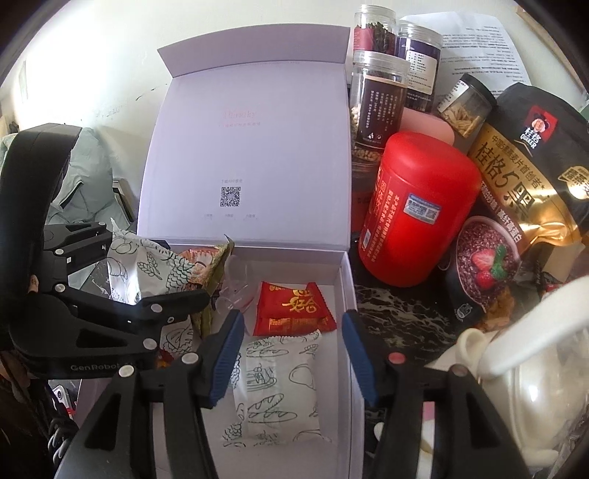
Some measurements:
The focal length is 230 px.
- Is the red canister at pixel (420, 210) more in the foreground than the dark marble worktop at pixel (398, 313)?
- yes
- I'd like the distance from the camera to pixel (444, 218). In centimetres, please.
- about 15.8 cm
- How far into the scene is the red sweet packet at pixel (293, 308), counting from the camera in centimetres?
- about 19.5 cm
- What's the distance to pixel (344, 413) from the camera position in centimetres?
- about 13.9 cm
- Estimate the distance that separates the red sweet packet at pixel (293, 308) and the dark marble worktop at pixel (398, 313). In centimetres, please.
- about 11.9 cm
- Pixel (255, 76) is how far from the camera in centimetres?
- about 19.7 cm
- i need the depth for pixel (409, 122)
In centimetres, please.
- about 19.1 cm
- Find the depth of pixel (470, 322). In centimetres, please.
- about 18.1 cm
